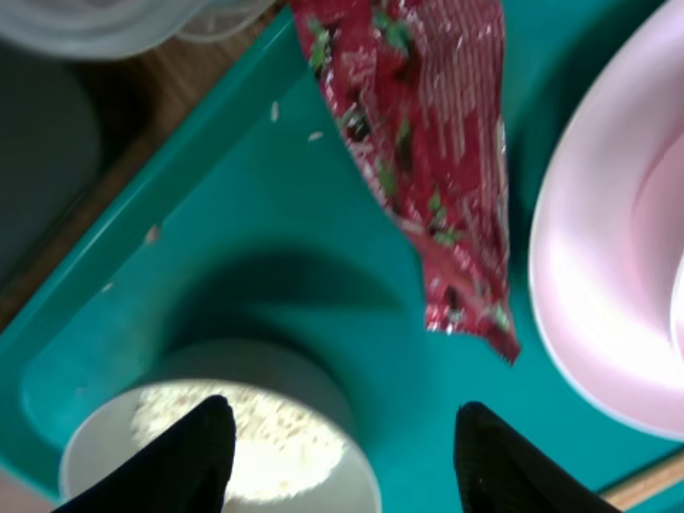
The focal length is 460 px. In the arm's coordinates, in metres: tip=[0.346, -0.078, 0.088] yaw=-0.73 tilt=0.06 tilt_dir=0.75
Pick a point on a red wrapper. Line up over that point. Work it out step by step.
Red wrapper: at (406, 54)
Going straight down, the gripper lands at: (343, 251)
Gap right in the image ~ 0.017 m
Gap up in the image ~ 0.071 m
Image right, in the arm's axes = (cos(yaw), sin(yaw)) = (cos(-0.73), sin(-0.73)) = (0.745, -0.667)
Image up, in the arm's axes = (-sin(yaw), cos(yaw)) = (0.667, 0.745)
Move = gap right * image right + gap up * image up = 0.017 * (0.745, -0.667) + 0.071 * (0.667, 0.745) = (0.060, 0.042) m
New position = tip + move = (0.346, -0.078) + (0.060, 0.042) = (0.406, -0.036) m
Distance to move = sqrt(0.060**2 + 0.042**2) = 0.073 m
Already lined up (within 0.02 m)? 0.073 >= 0.02, so no
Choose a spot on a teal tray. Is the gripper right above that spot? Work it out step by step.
Teal tray: at (280, 262)
Going straight down, the gripper lands at: (343, 251)
Gap right in the image ~ -0.025 m
Gap up in the image ~ -0.005 m
Image right, in the arm's axes = (cos(yaw), sin(yaw)) = (cos(-0.73), sin(-0.73)) = (0.745, -0.667)
Image up, in the arm's axes = (-sin(yaw), cos(yaw)) = (0.667, 0.745)
Move = gap right * image right + gap up * image up = -0.025 * (0.745, -0.667) + (-0.005) * (0.667, 0.745) = (-0.022, 0.013) m
New position = tip + move = (0.346, -0.078) + (-0.022, 0.013) = (0.324, -0.065) m
Distance to move = sqrt((-0.022)**2 + 0.013**2) = 0.026 m
Lined up (within 0.02 m)? 0.026 >= 0.02, so no
